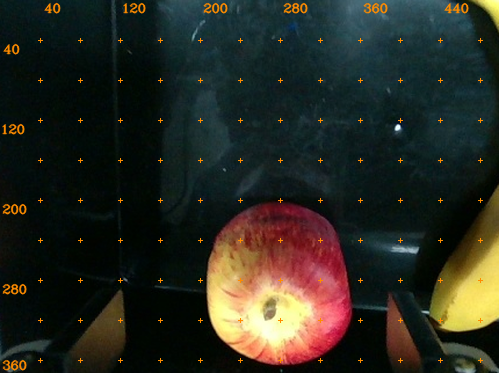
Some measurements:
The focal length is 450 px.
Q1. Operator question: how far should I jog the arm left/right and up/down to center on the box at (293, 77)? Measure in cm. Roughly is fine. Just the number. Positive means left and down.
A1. -1, -9

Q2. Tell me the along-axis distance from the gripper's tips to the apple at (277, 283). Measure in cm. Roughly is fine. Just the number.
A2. 3

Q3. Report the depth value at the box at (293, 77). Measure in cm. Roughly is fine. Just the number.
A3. 23

